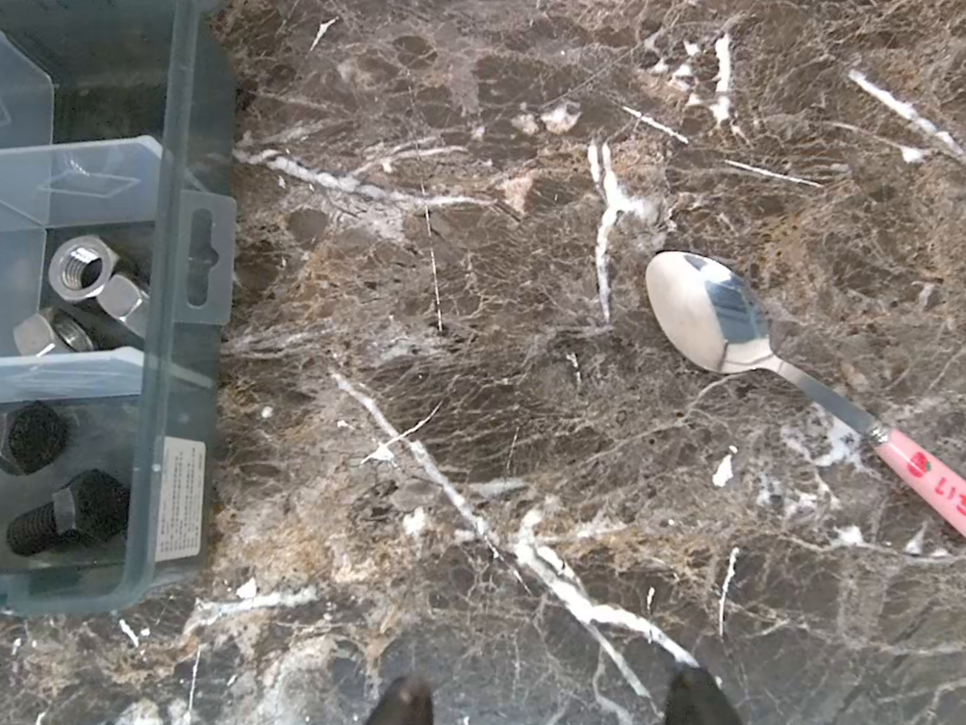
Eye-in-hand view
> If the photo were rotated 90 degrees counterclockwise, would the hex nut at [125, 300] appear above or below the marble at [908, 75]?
Below
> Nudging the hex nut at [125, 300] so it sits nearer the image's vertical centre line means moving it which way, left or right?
Right
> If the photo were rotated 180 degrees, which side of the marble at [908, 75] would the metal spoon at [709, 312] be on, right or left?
Right
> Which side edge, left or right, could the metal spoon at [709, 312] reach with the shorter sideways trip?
Right
